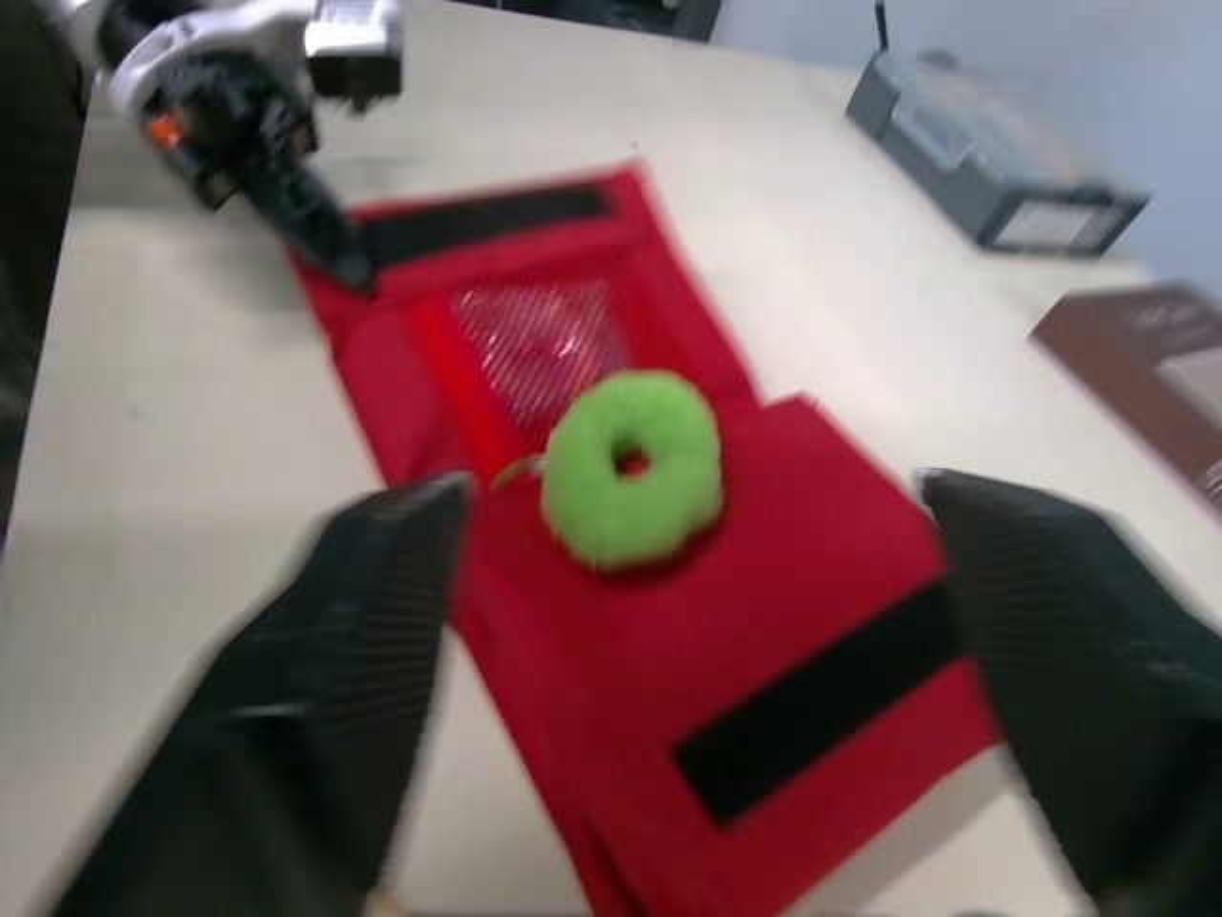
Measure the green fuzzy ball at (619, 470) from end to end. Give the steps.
Real size ≈ 6.0 cm
Endpoints: (544, 476), (719, 463)
Size in the image = √((719 - 544)² + (476 - 463)²) = 175 px
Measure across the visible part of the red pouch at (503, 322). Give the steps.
Real size ≈ 16.6 cm
Endpoints: (341, 372), (679, 270)
Size in the image = √((679 - 341)² + (372 - 270)²) = 353 px
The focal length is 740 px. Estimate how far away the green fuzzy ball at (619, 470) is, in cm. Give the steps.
Distance from the camera = focal length · real size / size in the image = 740 · 6.0 / 175 = 25.4 cm
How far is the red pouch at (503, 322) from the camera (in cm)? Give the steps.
Distance from the camera = focal length · real size / size in the image = 740 · 16.6 / 353 = 34.8 cm
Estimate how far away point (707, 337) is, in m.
0.35
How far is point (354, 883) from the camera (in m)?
0.07
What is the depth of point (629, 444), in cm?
26.5
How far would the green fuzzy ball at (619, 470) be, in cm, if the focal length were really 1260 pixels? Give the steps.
Distance from the camera = focal length · real size / size in the image = 1260 · 6.0 / 175 = 43.2 cm
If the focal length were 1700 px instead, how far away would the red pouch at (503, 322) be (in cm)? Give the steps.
Distance from the camera = focal length · real size / size in the image = 1700 · 16.6 / 353 = 79.9 cm
